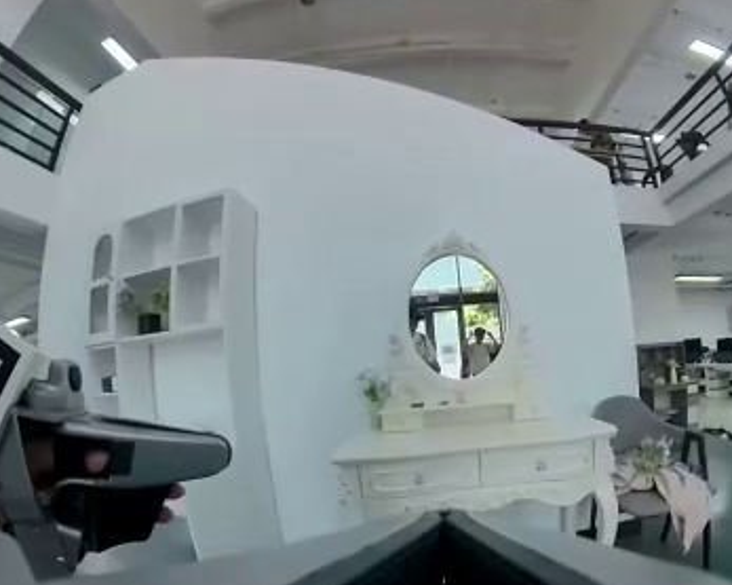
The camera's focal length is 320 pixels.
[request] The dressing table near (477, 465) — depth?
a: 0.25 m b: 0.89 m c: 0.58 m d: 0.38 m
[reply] b: 0.89 m
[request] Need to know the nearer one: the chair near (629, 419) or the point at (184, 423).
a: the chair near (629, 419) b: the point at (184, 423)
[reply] a: the chair near (629, 419)
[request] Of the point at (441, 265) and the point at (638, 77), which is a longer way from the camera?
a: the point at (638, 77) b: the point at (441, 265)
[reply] a: the point at (638, 77)
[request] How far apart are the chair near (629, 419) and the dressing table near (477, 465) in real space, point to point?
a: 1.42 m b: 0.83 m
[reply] b: 0.83 m
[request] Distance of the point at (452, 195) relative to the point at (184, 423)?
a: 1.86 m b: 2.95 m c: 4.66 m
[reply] a: 1.86 m
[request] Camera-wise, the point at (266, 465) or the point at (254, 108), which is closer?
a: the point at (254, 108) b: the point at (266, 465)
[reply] b: the point at (266, 465)
